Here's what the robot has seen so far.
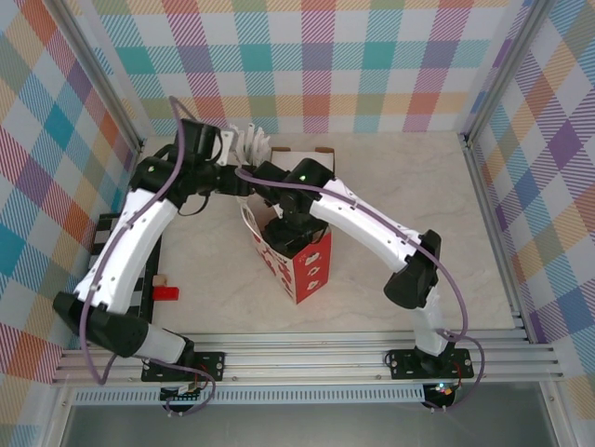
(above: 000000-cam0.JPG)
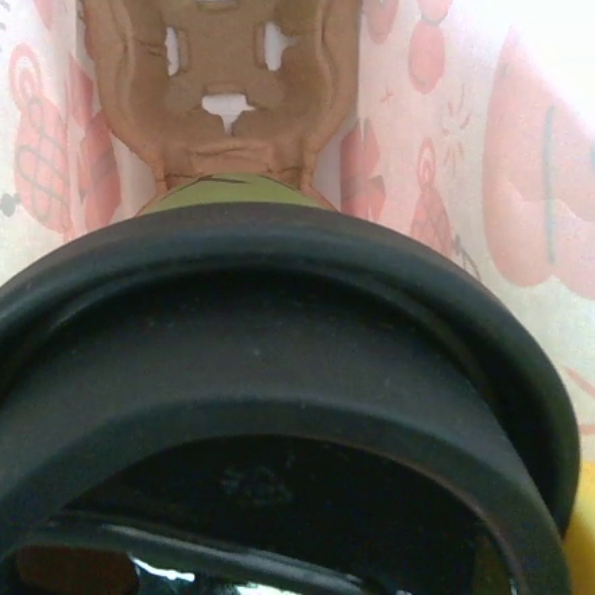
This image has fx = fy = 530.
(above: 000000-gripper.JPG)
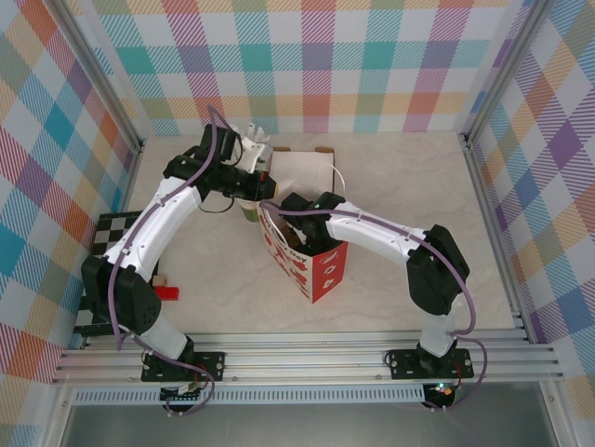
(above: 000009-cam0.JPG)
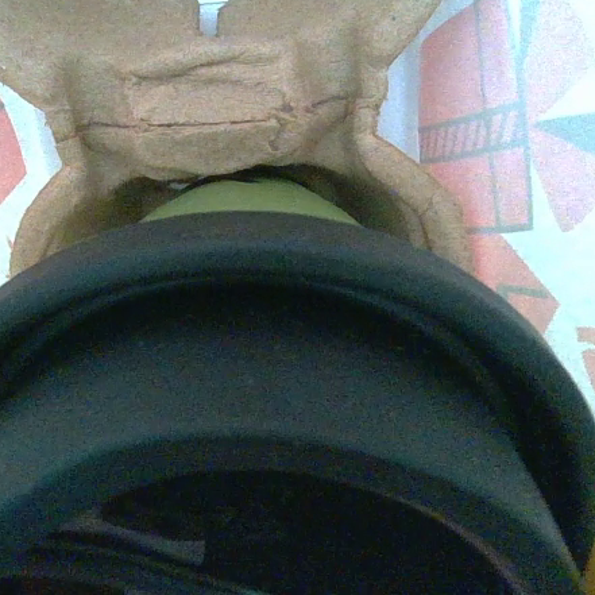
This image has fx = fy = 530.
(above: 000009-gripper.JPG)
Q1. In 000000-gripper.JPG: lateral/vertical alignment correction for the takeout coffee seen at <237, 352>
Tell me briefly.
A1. 1 millimeter to the left and 44 millimeters up, roughly.

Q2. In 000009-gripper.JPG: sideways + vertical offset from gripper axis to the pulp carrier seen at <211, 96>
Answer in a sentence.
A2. Translate 7 millimeters to the left and 54 millimeters up.

